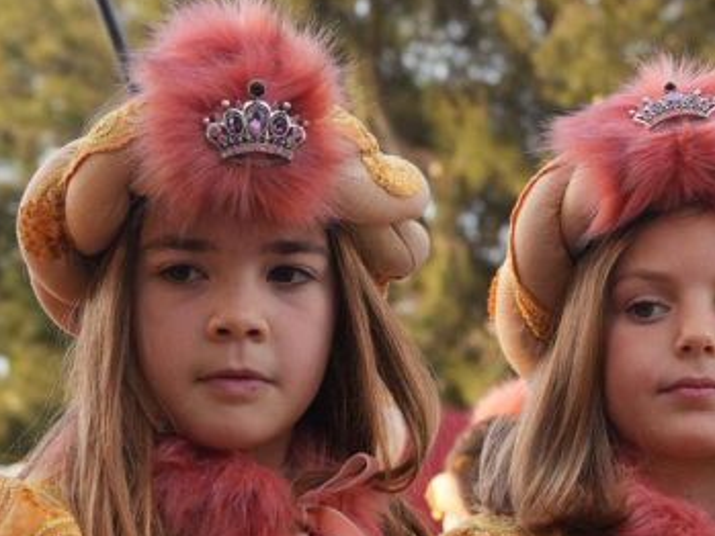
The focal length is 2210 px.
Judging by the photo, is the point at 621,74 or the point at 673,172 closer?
the point at 673,172

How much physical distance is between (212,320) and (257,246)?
0.11m

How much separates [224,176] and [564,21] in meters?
10.2

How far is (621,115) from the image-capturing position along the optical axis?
2.88 meters

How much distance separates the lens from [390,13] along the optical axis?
13.9m

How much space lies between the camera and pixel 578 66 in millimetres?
12486

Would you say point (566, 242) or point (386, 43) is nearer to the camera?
point (566, 242)

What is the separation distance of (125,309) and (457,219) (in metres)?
10.7

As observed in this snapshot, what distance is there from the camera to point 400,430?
111 inches

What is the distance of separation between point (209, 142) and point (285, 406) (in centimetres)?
33

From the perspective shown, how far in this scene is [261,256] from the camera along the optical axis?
105 inches

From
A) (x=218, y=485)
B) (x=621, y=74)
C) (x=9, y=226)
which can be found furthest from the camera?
(x=9, y=226)

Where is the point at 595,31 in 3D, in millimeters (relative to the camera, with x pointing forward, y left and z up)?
(12566, -1355, 1349)

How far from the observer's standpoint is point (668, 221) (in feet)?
9.31

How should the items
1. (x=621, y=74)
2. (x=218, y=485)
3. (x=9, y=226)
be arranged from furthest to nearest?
1. (x=9, y=226)
2. (x=621, y=74)
3. (x=218, y=485)

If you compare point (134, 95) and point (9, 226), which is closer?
point (134, 95)

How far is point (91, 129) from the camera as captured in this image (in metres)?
2.74

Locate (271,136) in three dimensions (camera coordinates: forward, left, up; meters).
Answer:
(2.62, 0.10, 0.16)

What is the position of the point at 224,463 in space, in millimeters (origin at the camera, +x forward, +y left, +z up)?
(2645, 159, -234)

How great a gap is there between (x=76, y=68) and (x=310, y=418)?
42.1 ft

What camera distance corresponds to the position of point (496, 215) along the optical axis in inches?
532

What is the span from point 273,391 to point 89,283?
33cm

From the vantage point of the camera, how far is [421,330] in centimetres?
1324
